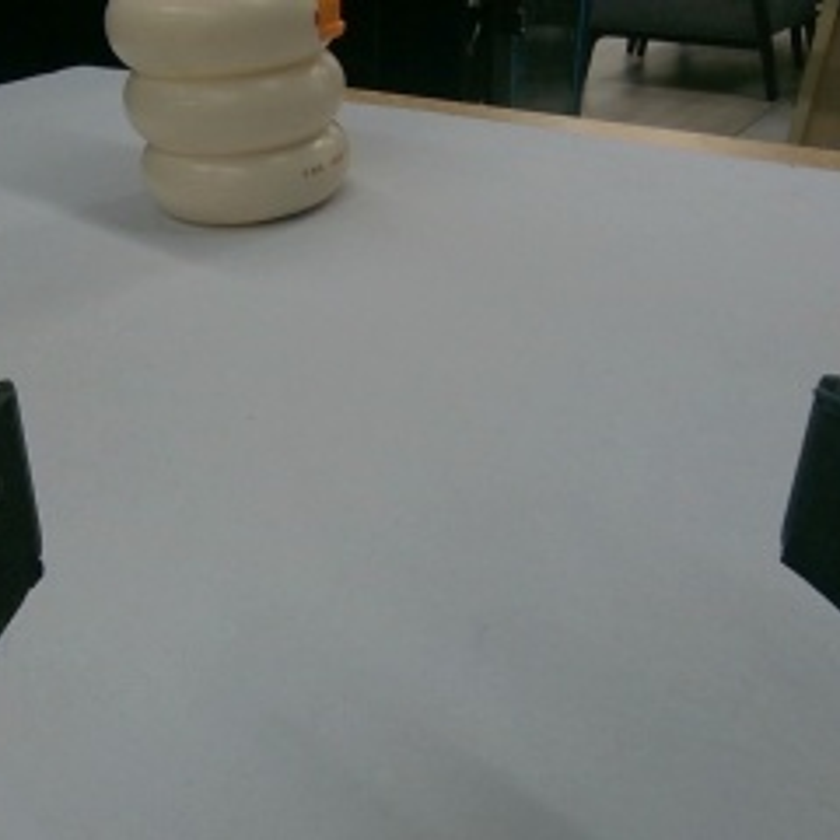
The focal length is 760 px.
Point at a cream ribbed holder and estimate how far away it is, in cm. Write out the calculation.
Position in the image: (236, 85)
Opposite edges: (127, 112), (334, 112)
Span in the image = 334 - 127 = 207 px
Physical span ≈ 9.2 cm
Depth = focal length × physical span / span in the image = 760 × 9.2 / 207 = 33.8 cm
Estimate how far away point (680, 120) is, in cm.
279.1
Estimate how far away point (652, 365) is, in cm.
24.0
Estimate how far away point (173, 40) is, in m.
0.307
